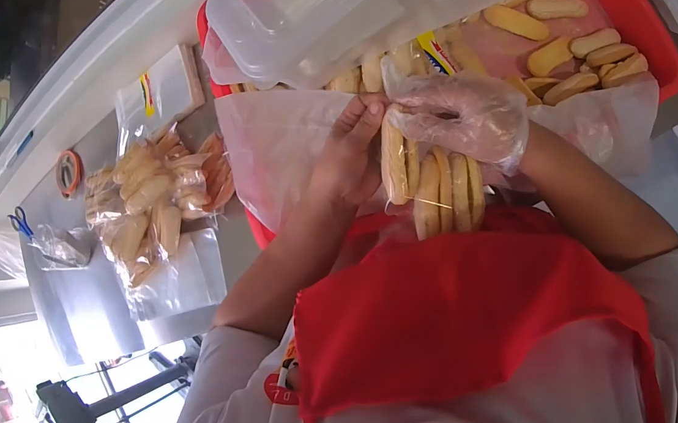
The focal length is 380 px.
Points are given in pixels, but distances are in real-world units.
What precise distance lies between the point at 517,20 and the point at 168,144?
595 millimetres

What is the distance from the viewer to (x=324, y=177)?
1.174ft

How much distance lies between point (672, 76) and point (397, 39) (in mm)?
368

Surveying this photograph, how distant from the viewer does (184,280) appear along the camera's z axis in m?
0.620

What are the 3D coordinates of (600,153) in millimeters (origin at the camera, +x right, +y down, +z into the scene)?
(281, -57, 329)

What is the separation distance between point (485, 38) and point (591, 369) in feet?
1.491

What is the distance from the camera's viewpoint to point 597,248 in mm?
279

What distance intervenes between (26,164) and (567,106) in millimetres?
1123

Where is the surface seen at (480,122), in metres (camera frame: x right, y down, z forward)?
(0.115, -0.071, 0.284)

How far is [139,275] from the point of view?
0.604m

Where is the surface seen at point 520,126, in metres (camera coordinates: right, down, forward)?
(0.150, -0.068, 0.277)

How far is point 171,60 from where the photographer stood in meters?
0.594

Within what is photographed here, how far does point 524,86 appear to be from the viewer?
0.425m

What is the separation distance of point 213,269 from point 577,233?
536mm

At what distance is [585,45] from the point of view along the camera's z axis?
1.327 ft

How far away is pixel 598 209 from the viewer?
0.915 feet

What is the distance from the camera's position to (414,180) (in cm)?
33.3
